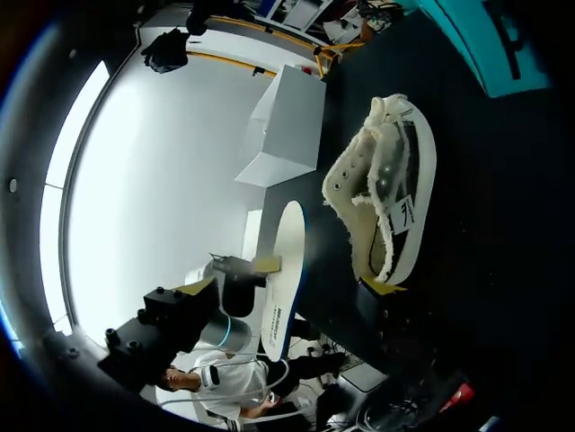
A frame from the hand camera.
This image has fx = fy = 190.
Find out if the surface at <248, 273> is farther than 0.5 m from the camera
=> No
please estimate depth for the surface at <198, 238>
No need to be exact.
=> 1.4 m
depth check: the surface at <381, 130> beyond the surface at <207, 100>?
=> No
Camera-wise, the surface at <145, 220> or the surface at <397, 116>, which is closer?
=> The surface at <397, 116>
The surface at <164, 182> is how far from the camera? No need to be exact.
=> 1.3 m
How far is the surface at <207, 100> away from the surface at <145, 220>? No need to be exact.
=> 1.2 m
